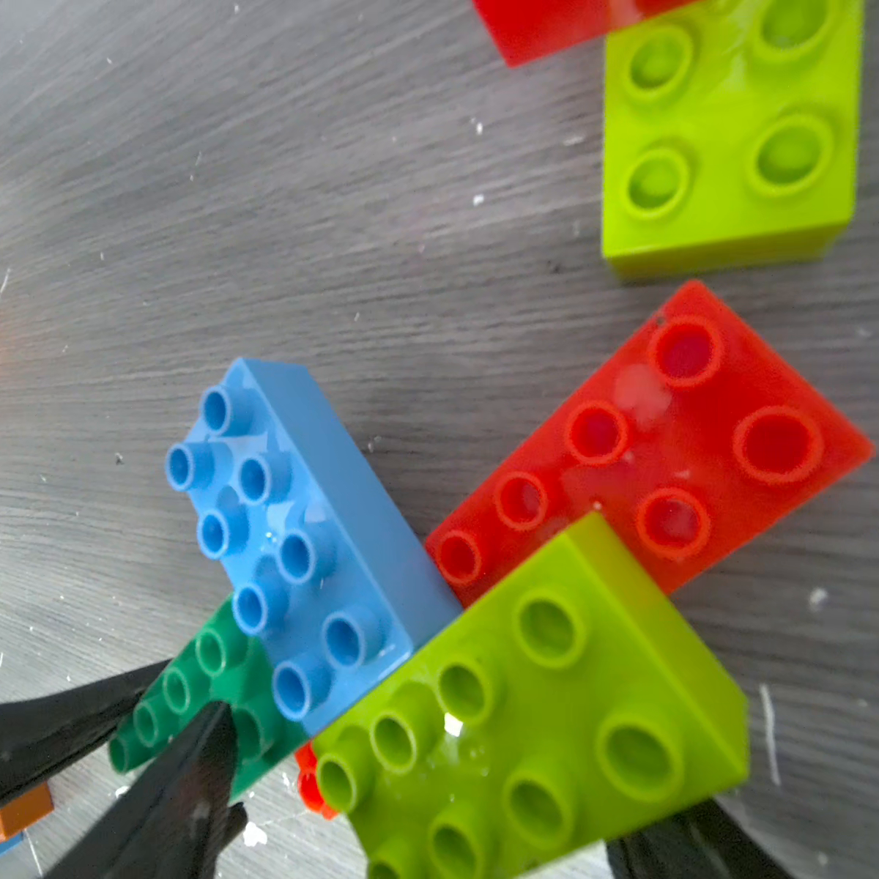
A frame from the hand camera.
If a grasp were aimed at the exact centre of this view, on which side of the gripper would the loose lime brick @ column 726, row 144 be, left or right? Right.
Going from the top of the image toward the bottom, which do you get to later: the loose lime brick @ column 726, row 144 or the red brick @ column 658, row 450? The red brick.
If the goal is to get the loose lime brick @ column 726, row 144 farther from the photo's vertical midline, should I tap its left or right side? Left.
